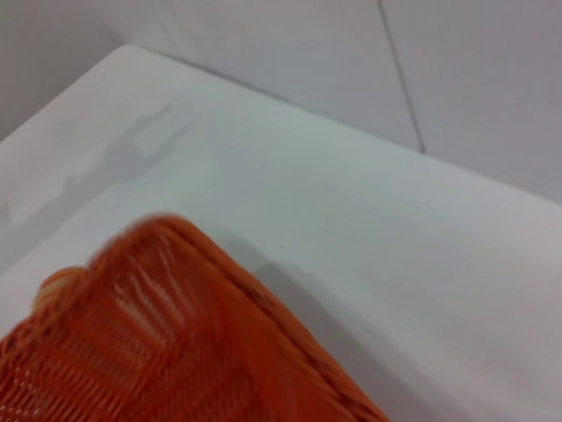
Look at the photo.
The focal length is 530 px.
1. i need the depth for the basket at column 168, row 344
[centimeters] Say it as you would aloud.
thirty-eight centimetres
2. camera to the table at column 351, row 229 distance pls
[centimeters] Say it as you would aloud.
forty centimetres
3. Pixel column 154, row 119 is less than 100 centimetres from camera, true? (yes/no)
yes
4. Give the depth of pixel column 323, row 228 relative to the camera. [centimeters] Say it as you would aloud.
forty-one centimetres
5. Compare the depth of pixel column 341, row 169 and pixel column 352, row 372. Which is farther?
pixel column 341, row 169
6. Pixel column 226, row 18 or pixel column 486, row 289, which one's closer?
pixel column 486, row 289
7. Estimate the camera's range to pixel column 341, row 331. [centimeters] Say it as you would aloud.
thirty-five centimetres
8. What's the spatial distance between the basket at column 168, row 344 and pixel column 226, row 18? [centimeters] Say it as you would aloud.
twenty-nine centimetres
